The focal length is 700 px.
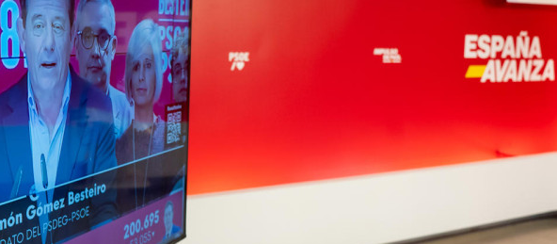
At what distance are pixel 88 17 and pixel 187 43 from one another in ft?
2.28

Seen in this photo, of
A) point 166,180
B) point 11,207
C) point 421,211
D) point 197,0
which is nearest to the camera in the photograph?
point 11,207

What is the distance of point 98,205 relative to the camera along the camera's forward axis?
2.16 m

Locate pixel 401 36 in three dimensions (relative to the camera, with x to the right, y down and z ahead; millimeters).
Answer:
(999, -695, 5666)

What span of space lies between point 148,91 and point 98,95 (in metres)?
0.33

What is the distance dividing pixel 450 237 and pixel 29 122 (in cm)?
484

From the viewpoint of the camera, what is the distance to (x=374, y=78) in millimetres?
5561

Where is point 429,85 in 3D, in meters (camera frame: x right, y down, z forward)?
(1.28, -0.31, 5.90)

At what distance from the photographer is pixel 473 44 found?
609 cm

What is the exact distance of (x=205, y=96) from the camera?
15.4ft

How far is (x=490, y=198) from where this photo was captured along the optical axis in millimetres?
6208

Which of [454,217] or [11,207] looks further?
[454,217]

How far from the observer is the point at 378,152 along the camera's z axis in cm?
568

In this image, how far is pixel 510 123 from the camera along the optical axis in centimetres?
650

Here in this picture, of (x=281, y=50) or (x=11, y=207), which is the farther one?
(x=281, y=50)

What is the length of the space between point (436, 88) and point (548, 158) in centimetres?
151

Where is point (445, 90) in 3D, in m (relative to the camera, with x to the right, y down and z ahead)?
(1.45, -0.27, 6.01)

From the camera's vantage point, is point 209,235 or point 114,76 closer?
point 114,76

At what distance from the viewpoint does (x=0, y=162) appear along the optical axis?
173cm

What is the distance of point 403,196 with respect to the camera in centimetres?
563

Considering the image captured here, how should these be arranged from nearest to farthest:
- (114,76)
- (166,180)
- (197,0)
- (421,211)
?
(114,76) < (166,180) < (197,0) < (421,211)

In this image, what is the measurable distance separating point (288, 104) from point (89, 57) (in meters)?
3.12

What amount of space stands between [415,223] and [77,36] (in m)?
4.27
